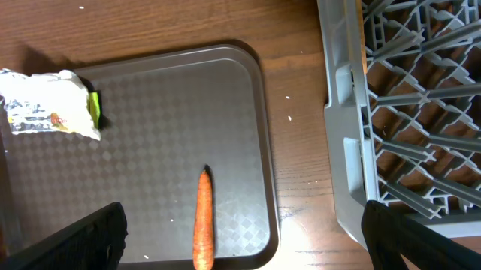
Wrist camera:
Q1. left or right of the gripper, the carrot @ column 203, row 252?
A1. With the gripper as reference, the carrot @ column 203, row 252 sits to the left.

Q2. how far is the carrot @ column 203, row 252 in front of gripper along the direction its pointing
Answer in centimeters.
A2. Only counting the approach direction, the carrot @ column 203, row 252 is forward of the fingertip plane by 15 cm.

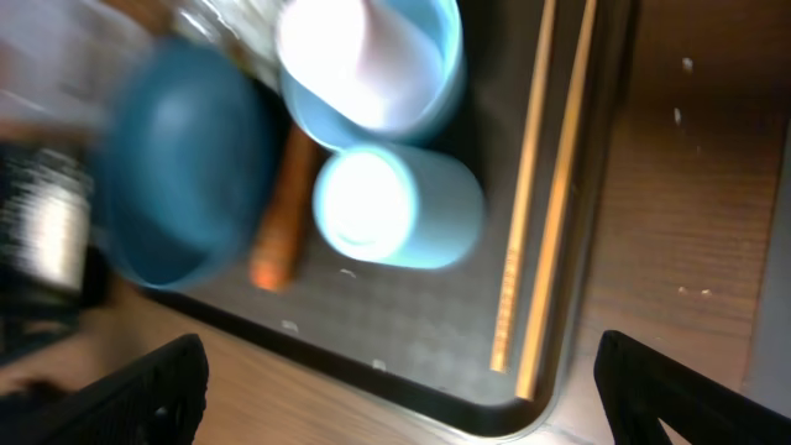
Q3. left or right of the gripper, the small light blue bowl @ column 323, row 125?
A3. With the gripper as reference, the small light blue bowl @ column 323, row 125 sits to the left.

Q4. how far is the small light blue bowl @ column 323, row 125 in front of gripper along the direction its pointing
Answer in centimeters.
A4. Only counting the approach direction, the small light blue bowl @ column 323, row 125 is forward of the fingertip plane by 19 cm.

